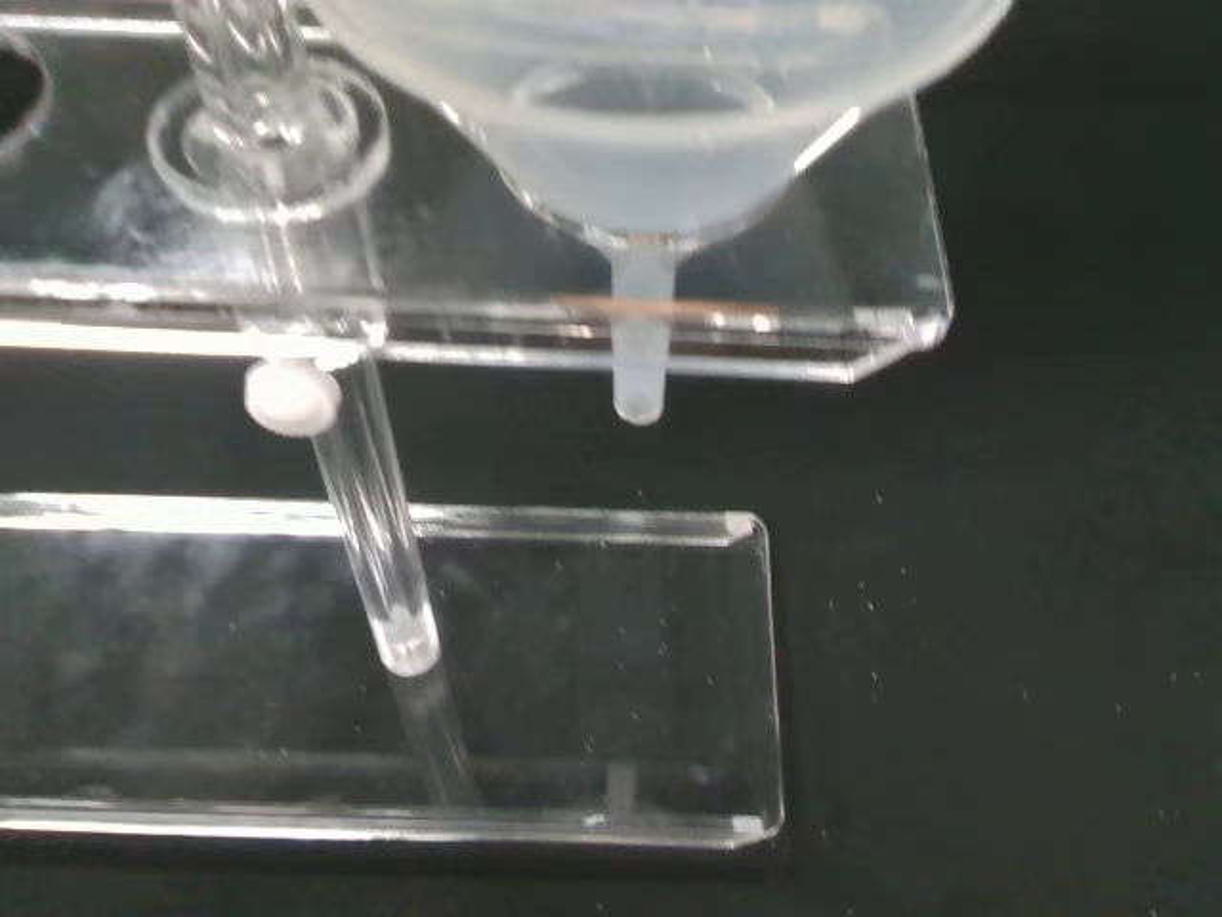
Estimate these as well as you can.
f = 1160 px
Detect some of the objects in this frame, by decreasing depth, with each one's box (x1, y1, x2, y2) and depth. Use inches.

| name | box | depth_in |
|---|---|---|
| clear acrylic rack | [0, 0, 951, 848] | 12.6 |
| translucent plastic funnel | [313, 0, 1008, 271] | 4.8 |

